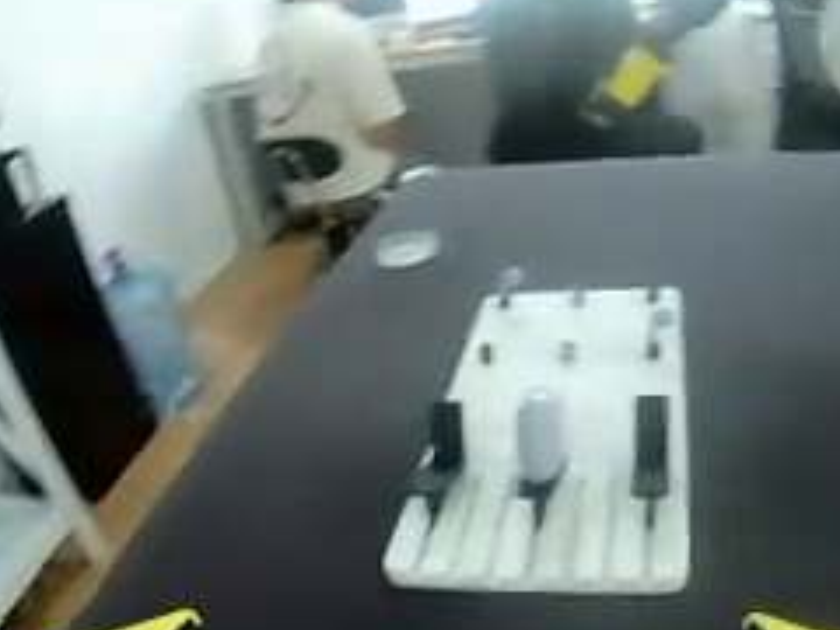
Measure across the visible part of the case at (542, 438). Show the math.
Physical span ≈ 5.6 cm
Edges: (542, 390), (542, 495)
Span in the image = 495 - 390 = 105 px
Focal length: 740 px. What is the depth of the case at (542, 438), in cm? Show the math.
Depth = focal length × physical span / span in the image = 740 × 5.6 / 105 = 39.5 cm
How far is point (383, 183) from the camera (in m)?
1.97
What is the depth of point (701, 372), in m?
0.49
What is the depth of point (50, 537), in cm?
138.9
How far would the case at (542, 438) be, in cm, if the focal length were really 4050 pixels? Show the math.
Depth = focal length × physical span / span in the image = 4050 × 5.6 / 105 = 216.0 cm
